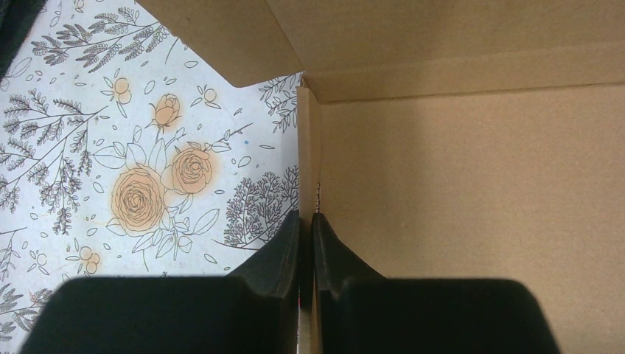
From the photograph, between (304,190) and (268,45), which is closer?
(268,45)

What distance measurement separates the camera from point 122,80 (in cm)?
19.5

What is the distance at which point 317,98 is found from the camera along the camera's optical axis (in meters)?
0.153

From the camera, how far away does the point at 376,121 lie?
15.0cm

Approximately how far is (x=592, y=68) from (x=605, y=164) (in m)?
0.039

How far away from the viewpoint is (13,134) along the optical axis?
0.712ft

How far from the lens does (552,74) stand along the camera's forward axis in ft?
0.414

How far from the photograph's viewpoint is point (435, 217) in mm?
144

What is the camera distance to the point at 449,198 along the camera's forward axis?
5.61 inches

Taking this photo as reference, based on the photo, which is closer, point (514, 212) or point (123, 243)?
point (514, 212)

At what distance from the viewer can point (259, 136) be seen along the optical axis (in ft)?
0.558

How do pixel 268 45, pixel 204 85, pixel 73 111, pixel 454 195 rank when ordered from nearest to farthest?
pixel 268 45
pixel 454 195
pixel 204 85
pixel 73 111

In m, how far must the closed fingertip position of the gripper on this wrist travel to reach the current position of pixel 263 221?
0.031

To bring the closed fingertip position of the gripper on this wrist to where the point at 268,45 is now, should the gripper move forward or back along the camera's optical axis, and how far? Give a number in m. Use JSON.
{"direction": "back", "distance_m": 0.032}

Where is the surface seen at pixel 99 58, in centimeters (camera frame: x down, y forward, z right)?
(-7.8, 20.0, -13.7)

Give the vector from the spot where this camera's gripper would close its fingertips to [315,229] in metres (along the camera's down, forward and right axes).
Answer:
(0.001, -0.025, 0.003)

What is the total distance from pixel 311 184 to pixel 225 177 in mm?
55

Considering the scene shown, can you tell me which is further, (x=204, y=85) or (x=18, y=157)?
(x=18, y=157)

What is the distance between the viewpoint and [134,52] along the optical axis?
7.62 inches

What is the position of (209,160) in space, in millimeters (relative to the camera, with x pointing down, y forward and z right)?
(-11, 177, -58)

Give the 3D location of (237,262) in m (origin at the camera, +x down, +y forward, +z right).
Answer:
(0.044, 0.171, -0.041)

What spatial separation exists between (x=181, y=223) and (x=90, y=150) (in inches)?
3.22

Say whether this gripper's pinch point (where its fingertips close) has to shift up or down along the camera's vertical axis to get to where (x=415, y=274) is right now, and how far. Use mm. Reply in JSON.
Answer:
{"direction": "down", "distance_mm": 25}

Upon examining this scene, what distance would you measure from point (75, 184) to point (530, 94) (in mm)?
258

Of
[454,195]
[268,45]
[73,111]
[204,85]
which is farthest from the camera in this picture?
[73,111]

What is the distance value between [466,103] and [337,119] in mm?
59

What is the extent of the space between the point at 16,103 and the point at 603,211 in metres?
0.343
